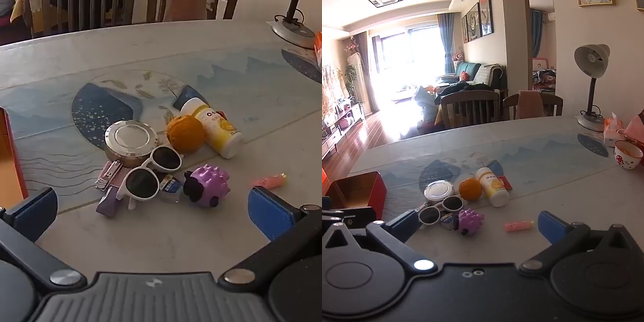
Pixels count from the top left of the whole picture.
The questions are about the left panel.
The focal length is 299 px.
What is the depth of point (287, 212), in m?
0.099
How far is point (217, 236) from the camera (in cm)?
33.8
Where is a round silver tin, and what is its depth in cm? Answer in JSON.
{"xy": [132, 140], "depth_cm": 41.5}
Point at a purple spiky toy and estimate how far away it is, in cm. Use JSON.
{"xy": [208, 185], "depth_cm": 34.2}
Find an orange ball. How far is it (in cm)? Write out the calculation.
Position in the image: (185, 134)
Opposite edges: (174, 117), (197, 150)
Apparent size = √((197 − 174)² + (150 − 117)²) = 40 px
Physical size ≈ 5.8 cm
Depth = focal length × physical size ÷ apparent size = 299 × 5.8 ÷ 40 = 43.4 cm
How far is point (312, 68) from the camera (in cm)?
74.8
